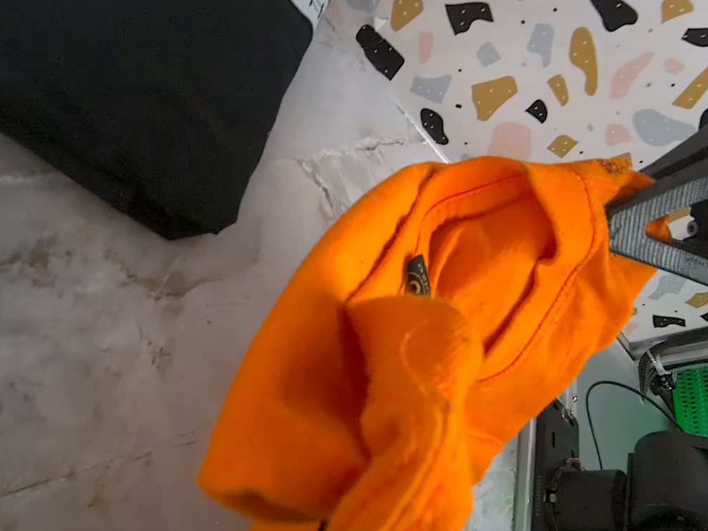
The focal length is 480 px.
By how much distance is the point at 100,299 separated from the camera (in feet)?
0.735

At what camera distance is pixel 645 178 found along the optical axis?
0.578 feet

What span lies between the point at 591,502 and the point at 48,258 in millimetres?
423

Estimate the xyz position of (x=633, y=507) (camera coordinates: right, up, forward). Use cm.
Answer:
(21.8, -17.6, 35.8)

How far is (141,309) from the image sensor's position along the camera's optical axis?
0.771 feet

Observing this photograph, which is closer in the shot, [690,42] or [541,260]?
[541,260]

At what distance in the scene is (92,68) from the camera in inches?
8.92

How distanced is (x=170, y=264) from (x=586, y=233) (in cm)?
19.6

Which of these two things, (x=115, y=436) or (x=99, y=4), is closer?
(x=115, y=436)

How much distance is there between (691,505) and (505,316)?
29.8 cm

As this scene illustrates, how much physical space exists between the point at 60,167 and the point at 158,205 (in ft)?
0.137

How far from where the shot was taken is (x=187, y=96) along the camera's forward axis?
0.257m

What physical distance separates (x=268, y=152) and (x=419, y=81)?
9.45 inches

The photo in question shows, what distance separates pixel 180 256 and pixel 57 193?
6.0 cm

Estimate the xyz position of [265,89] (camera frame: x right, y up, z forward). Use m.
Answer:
(-0.054, 0.102, 0.300)

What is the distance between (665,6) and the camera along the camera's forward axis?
388 mm

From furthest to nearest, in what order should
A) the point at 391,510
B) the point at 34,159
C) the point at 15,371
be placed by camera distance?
the point at 34,159 → the point at 15,371 → the point at 391,510

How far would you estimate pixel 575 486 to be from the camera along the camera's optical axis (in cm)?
40.7

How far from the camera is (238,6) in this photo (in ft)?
1.013

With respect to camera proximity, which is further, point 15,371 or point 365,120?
point 365,120

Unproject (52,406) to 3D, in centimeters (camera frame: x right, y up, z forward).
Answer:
(-12.1, -5.3, 20.1)

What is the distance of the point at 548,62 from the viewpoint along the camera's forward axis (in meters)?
0.446

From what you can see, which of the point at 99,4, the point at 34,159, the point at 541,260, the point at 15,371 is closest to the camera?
the point at 541,260
